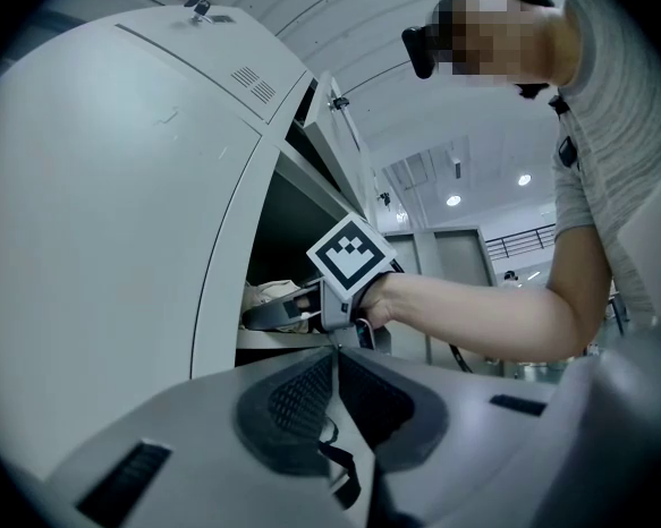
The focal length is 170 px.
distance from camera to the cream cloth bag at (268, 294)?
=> 19.8 centimetres
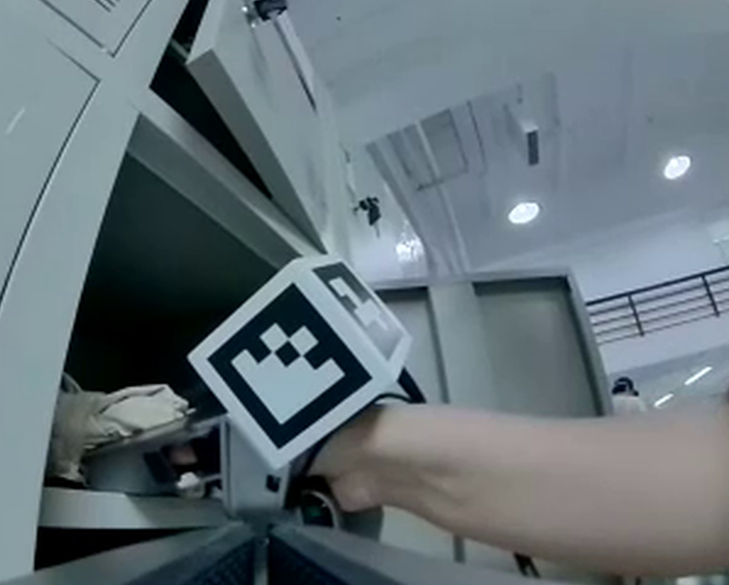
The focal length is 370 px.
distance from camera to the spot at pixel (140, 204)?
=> 21.9 centimetres
